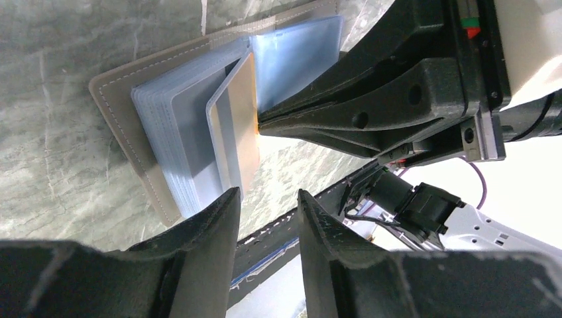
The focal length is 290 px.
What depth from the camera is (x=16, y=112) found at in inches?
4.09

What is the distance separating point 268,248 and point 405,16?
0.292 meters

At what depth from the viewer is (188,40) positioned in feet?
0.447

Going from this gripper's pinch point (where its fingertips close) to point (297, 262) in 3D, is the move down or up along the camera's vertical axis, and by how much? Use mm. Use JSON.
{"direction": "down", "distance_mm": 145}

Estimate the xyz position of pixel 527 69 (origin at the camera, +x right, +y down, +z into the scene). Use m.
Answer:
(0.079, -0.029, 0.091)

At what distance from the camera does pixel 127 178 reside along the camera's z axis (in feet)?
0.502

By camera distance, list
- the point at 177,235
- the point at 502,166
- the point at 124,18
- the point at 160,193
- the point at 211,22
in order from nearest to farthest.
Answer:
1. the point at 177,235
2. the point at 124,18
3. the point at 211,22
4. the point at 160,193
5. the point at 502,166

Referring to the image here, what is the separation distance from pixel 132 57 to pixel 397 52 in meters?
0.113

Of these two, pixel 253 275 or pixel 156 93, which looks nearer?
pixel 156 93

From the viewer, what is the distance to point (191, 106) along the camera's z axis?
13.3 cm

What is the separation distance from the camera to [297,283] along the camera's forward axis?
1.800ft

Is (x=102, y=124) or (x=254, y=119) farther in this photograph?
(x=254, y=119)

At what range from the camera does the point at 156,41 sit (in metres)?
0.126

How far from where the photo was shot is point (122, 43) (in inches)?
4.59

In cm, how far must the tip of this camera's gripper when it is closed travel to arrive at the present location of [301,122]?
4.6

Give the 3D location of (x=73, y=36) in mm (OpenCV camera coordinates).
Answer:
(-76, -46, 104)

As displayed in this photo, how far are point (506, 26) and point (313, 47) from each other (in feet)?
0.345

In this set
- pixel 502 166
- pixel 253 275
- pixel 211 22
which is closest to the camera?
pixel 211 22

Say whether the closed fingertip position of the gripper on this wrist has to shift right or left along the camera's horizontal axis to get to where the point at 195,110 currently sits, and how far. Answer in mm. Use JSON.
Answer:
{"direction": "left", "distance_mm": 34}

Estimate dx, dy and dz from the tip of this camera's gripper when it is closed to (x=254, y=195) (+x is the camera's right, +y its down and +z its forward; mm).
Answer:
(-17, 14, 110)

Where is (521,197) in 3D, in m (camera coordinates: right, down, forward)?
(0.520, 0.080, 0.611)

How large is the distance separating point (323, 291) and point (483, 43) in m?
0.106

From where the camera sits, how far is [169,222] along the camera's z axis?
0.635ft

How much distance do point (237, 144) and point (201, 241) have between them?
0.095 m

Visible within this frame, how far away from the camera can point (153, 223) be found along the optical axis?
0.185 m

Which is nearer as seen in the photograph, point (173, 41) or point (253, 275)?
point (173, 41)

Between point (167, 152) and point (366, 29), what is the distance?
0.197m
